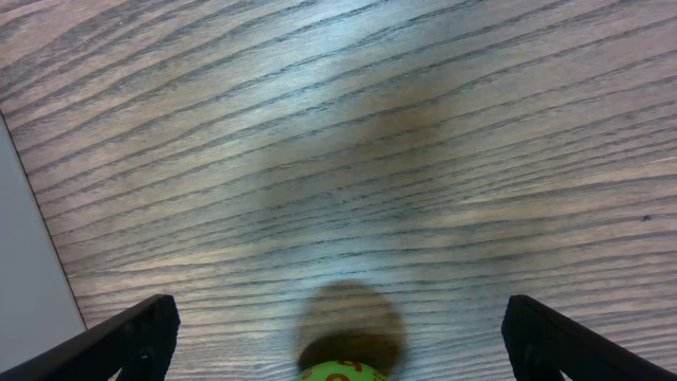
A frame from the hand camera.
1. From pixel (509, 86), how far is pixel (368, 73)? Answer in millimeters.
55 mm.
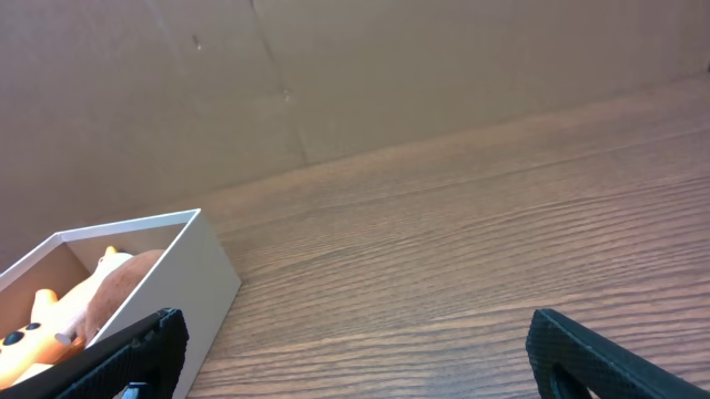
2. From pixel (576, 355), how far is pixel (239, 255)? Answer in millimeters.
426 mm.
